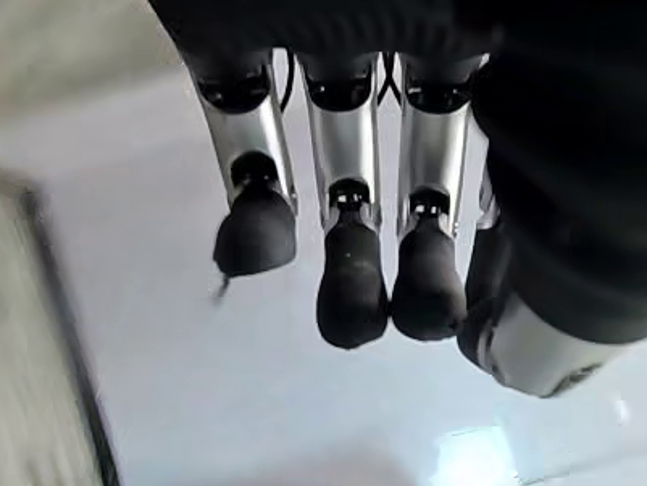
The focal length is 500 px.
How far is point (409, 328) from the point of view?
126 millimetres

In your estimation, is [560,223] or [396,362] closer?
[560,223]

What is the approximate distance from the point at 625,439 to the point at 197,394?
3.516ft

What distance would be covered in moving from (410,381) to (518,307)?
1.210 m

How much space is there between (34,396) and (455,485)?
37.36 inches

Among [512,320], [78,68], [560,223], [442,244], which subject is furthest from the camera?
[78,68]

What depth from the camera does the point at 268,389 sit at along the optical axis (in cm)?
126.0

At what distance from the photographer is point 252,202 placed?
0.128 meters

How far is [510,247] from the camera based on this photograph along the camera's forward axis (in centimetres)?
7.9

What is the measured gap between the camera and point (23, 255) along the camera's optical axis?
4.016 ft

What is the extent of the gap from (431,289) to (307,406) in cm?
120.1

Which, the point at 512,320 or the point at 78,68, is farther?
the point at 78,68

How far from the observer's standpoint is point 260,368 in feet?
4.173

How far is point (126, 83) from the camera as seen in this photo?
1171 mm

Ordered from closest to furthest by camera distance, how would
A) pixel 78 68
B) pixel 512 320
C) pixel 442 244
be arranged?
pixel 512 320, pixel 442 244, pixel 78 68

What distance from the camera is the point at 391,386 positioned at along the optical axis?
1.233 metres

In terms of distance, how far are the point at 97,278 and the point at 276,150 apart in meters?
1.346

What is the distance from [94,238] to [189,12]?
55.54 inches

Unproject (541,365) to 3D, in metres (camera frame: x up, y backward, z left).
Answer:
(-0.023, -0.090, -0.041)

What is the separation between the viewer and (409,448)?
1.201 m

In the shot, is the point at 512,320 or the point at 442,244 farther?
the point at 442,244

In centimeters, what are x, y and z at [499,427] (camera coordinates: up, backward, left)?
(-46.3, -118.5, -43.9)

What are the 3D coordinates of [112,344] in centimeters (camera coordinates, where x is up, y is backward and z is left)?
(-25.4, -131.6, 51.0)
